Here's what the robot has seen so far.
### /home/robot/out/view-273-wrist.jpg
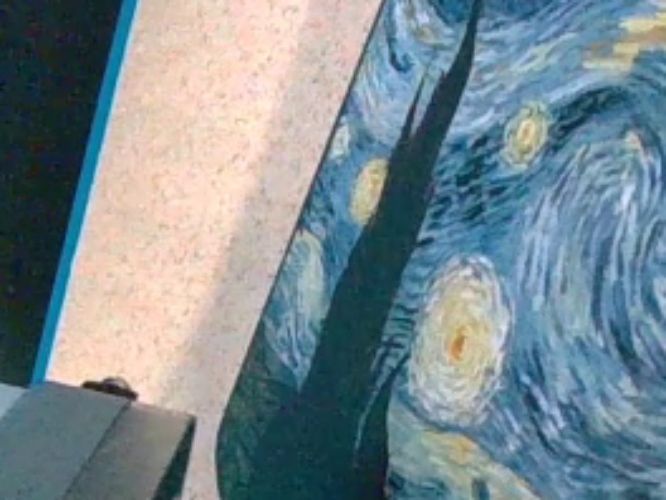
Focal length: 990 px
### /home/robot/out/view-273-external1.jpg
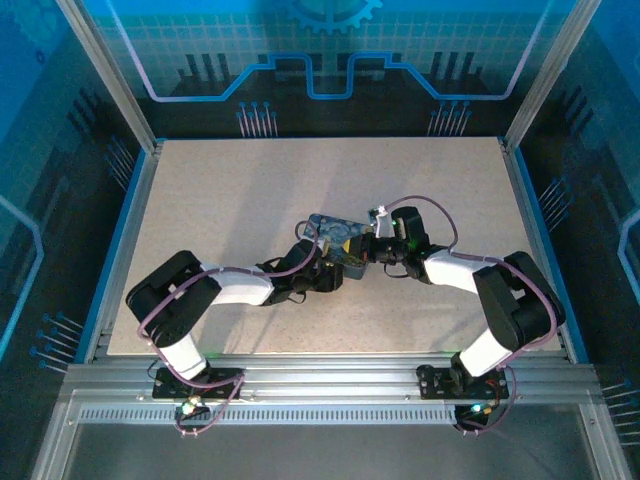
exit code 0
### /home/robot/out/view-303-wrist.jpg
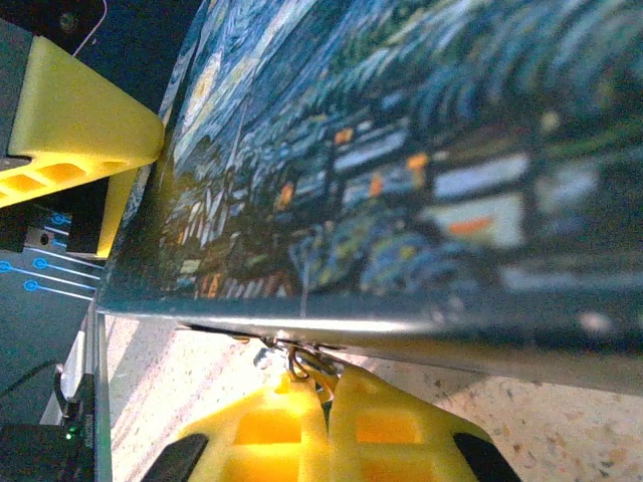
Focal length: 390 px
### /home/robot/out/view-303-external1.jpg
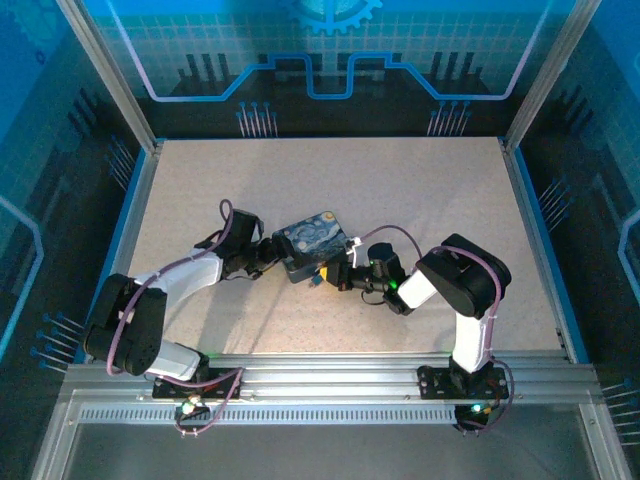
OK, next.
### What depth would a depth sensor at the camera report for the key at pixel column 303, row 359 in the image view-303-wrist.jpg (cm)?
9.1

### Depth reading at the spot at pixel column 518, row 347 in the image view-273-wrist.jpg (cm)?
12.1

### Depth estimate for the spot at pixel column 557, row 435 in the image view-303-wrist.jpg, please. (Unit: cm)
8.0

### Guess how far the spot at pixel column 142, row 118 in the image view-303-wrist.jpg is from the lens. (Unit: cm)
12.1

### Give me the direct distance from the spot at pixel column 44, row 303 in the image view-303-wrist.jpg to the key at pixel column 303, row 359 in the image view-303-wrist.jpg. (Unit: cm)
65.9

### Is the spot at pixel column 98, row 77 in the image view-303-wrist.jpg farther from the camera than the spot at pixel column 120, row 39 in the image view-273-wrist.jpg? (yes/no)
no

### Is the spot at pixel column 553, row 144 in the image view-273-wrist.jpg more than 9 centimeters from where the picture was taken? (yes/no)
yes

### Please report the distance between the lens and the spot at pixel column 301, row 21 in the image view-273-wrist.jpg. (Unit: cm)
41.1

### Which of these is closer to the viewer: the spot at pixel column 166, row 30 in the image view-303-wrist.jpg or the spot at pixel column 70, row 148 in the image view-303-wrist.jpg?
spot at pixel column 70, row 148 in the image view-303-wrist.jpg

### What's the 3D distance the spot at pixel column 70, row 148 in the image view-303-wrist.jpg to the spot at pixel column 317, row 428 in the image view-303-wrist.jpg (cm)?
9.7

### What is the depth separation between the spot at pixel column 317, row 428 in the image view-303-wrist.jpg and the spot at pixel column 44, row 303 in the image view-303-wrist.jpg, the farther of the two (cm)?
53.0

